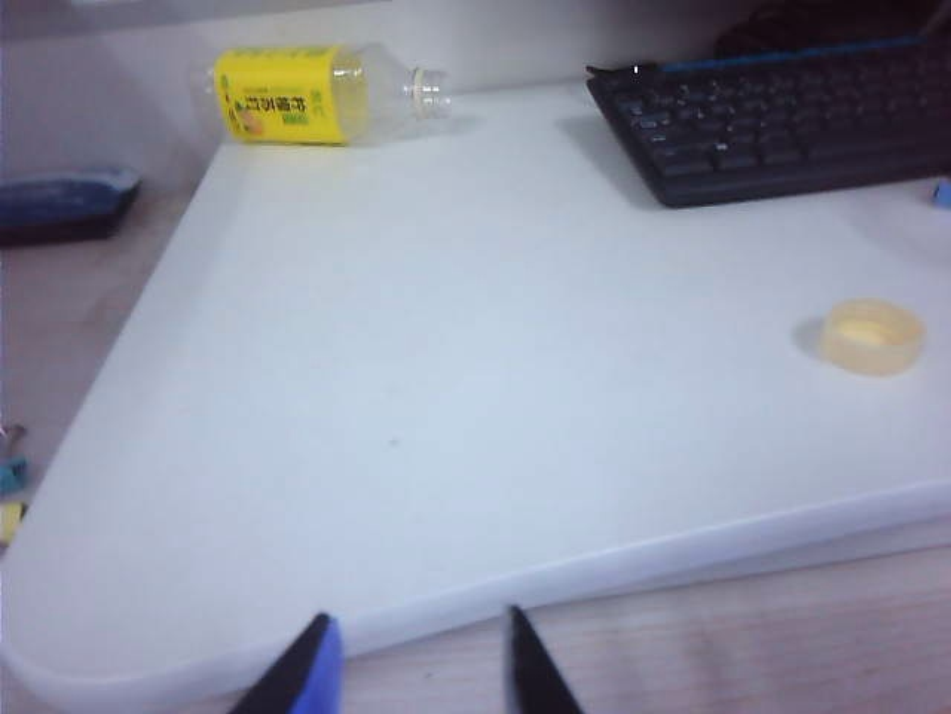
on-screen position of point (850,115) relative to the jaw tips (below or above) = above
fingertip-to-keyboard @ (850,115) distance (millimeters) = 399
